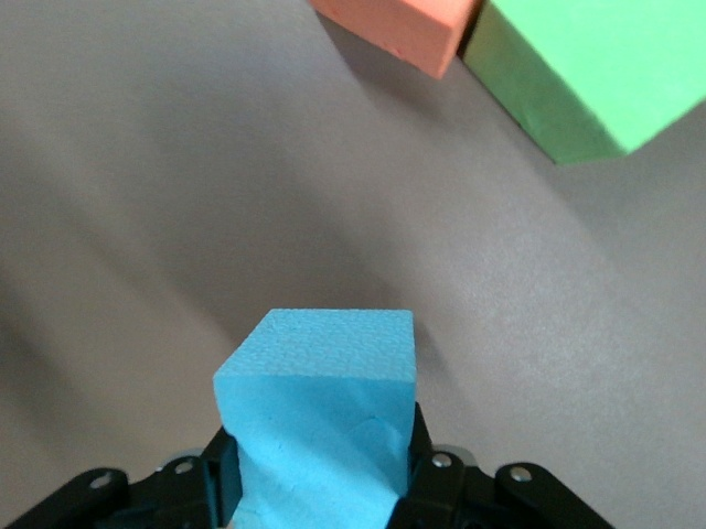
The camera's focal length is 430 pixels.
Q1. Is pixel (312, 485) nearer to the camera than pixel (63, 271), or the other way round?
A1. pixel (312, 485)

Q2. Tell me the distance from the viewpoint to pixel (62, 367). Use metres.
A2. 0.23 meters

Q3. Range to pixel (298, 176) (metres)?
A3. 0.19 meters

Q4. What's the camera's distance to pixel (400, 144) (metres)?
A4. 0.18 meters

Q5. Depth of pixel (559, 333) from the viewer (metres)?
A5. 0.19 meters

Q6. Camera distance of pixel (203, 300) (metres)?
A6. 0.21 meters

